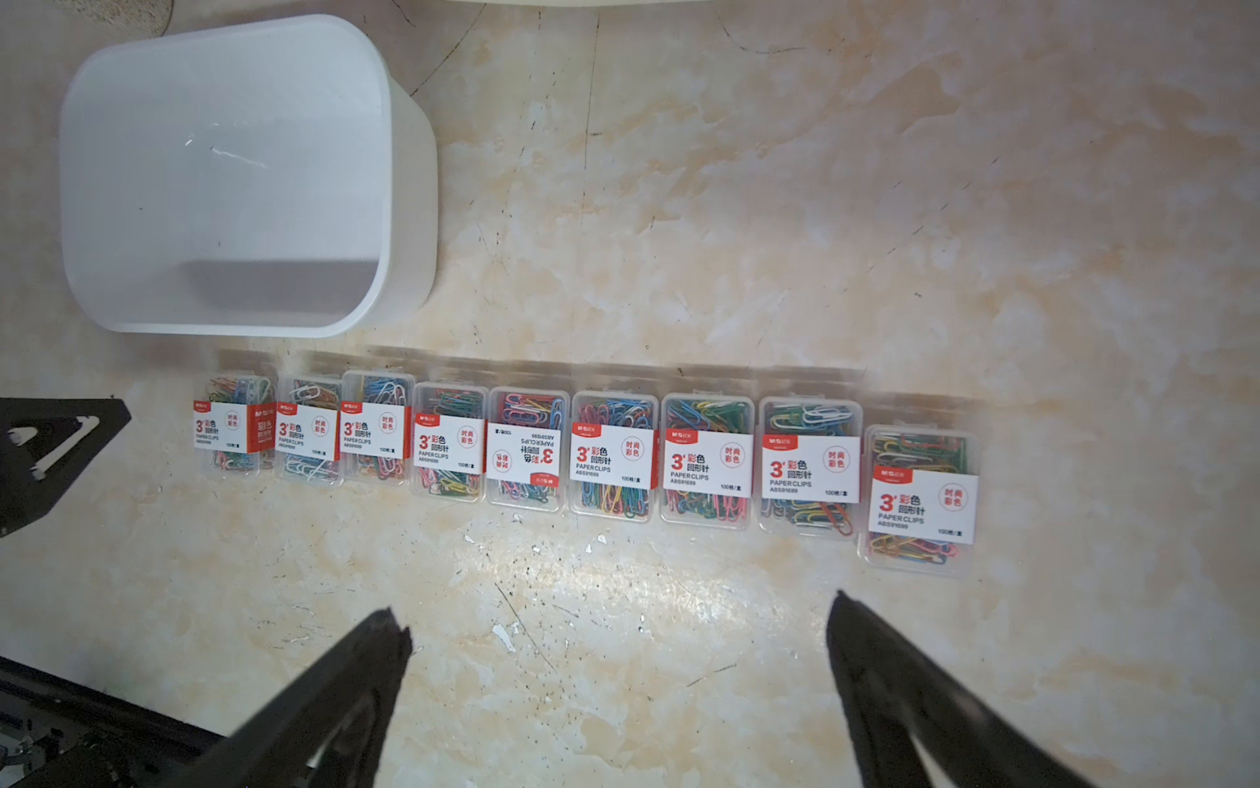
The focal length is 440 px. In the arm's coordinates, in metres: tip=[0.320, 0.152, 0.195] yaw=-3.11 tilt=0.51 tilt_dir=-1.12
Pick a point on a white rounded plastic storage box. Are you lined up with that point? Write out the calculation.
White rounded plastic storage box: at (251, 149)
Spot straight below the gripper: (679, 478)
Error right in the image ~ -0.319 m
Error up in the image ~ 0.207 m
Image right, in the arm's axes = (cos(yaw), sin(yaw)) = (cos(-3.11), sin(-3.11)) = (-1.000, -0.032)
Image up, in the arm's axes = (-sin(yaw), cos(yaw)) = (0.032, -1.000)
Move = error right * image right + error up * image up = -0.319 * (-1.000, -0.032) + 0.207 * (0.032, -1.000) = (0.326, -0.197) m
New position = tip + move = (0.320, 0.152) + (0.326, -0.197) = (0.646, -0.045) m
Distance to move = sqrt(0.326**2 + (-0.197)**2) = 0.381 m
Lined up (within 0.02 m)? 0.381 >= 0.02, so no
